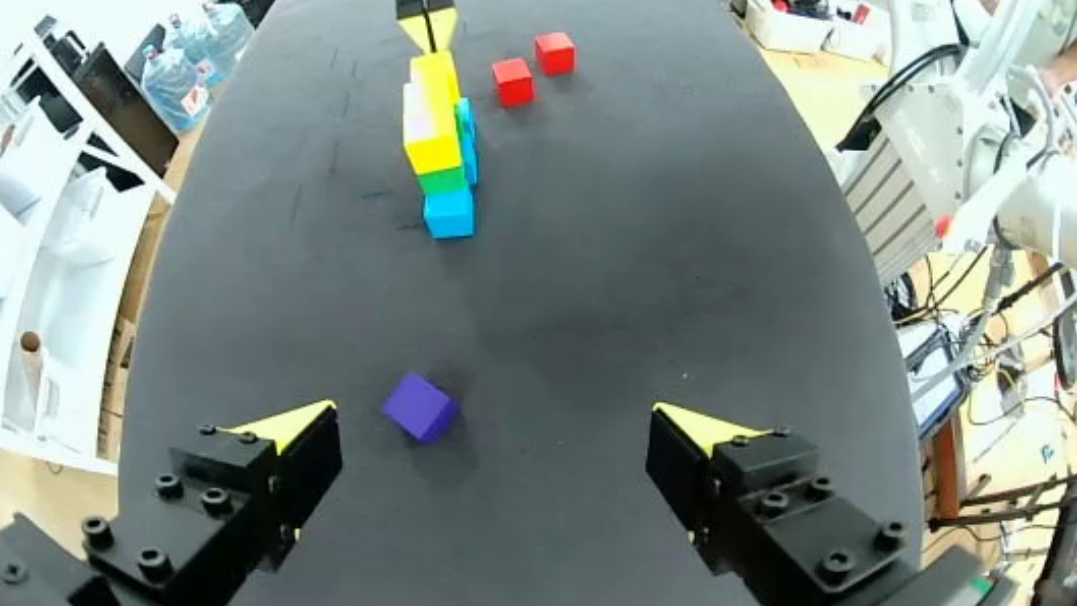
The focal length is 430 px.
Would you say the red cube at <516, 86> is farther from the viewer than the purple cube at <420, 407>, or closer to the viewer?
Farther
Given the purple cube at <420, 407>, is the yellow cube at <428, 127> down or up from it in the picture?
Up
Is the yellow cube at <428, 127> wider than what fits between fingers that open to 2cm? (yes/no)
Yes
